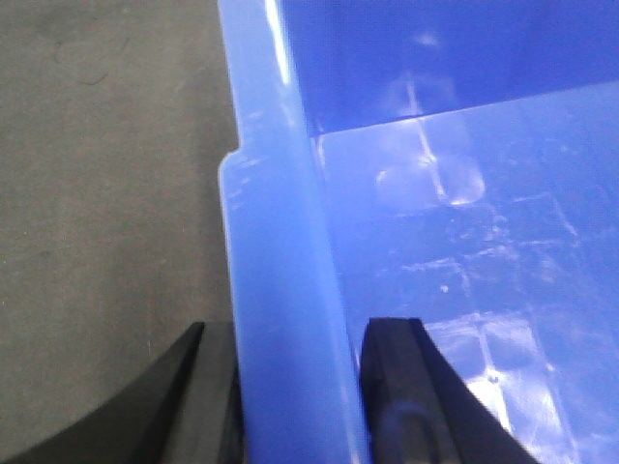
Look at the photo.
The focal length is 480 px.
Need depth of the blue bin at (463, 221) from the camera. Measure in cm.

27.1

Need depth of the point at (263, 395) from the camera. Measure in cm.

8.5

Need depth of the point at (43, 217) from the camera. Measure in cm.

50.9

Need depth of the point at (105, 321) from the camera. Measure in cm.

44.1

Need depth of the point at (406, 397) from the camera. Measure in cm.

7.9

